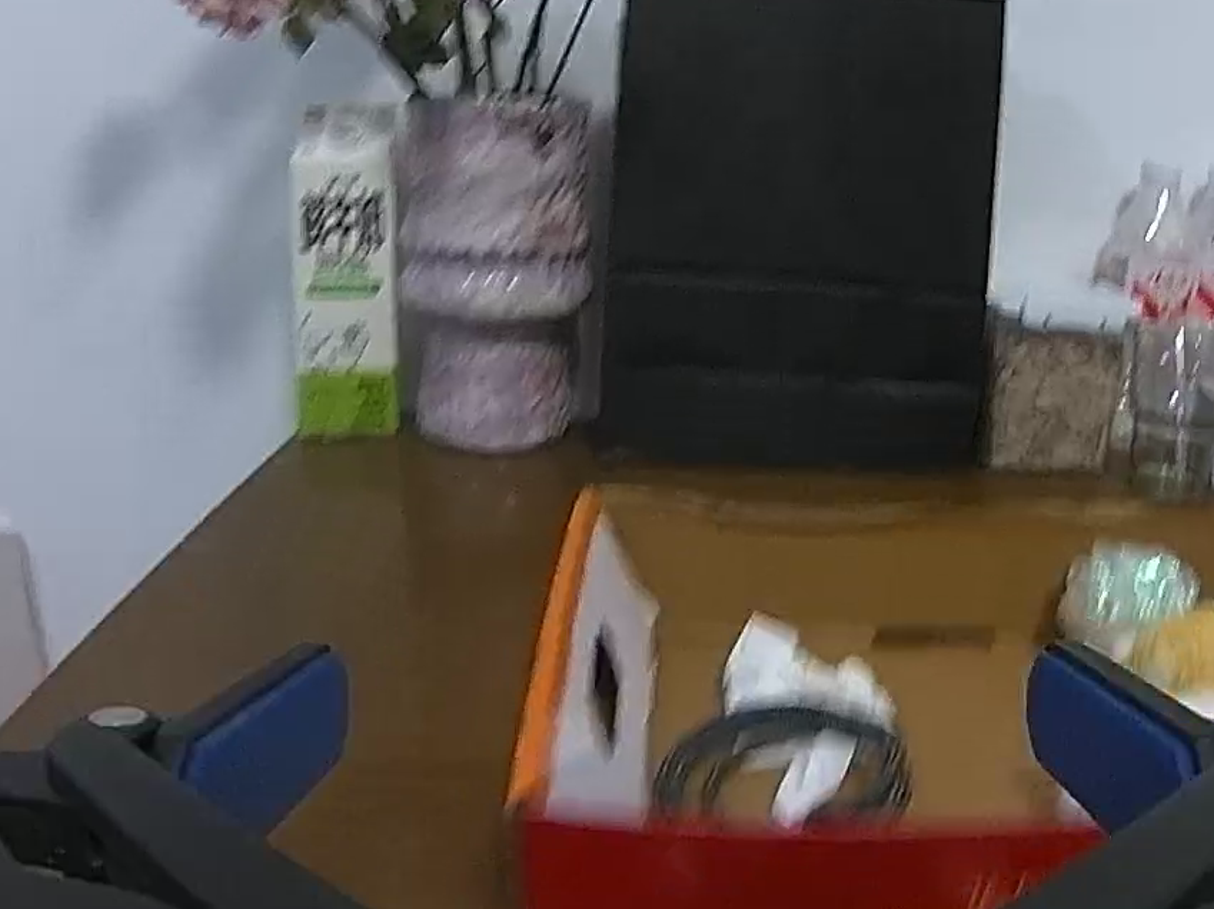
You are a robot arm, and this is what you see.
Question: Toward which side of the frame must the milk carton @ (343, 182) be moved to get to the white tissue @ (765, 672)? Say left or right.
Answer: Right.

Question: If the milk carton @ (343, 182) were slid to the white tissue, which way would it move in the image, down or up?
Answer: Down.

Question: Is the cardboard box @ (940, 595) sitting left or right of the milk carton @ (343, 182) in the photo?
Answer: Right.

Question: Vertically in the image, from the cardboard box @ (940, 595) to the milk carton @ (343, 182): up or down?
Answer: Up.

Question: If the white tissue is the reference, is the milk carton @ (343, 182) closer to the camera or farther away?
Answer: Farther.

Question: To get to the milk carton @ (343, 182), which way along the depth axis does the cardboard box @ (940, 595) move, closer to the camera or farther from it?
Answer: Farther.

